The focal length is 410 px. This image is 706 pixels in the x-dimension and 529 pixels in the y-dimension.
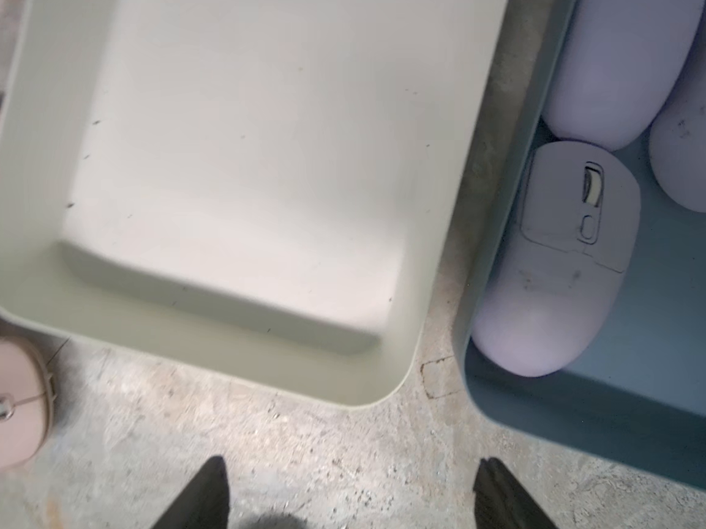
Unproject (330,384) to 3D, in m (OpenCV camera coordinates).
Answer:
(-0.011, 0.054, 0.203)

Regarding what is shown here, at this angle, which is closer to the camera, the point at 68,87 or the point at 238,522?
the point at 68,87

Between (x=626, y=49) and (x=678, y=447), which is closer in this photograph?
(x=626, y=49)

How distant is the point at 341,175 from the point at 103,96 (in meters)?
0.13

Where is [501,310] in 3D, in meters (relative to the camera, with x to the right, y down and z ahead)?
(0.069, 0.020, 0.193)

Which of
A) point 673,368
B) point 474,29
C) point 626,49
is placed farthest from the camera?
point 673,368

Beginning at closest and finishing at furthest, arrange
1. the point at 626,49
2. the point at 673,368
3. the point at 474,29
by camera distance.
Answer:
the point at 626,49, the point at 474,29, the point at 673,368

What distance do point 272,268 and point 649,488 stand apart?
0.23 metres

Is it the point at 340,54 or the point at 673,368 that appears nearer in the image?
the point at 340,54

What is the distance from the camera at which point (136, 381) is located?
8.43 inches

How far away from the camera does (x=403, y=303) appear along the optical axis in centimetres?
21.2

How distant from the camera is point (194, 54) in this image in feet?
0.66

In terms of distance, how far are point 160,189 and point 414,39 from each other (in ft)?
0.49

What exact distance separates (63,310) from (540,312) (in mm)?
222

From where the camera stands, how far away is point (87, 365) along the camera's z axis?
0.21m

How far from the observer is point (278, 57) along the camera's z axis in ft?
0.67

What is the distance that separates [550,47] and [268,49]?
0.13 meters

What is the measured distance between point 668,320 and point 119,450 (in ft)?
0.98

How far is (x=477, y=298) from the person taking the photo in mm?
185

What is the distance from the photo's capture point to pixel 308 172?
21.0 centimetres

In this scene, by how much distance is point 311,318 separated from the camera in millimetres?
217

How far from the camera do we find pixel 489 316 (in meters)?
0.20

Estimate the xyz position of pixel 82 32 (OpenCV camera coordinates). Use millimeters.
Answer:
(-124, -99, 183)
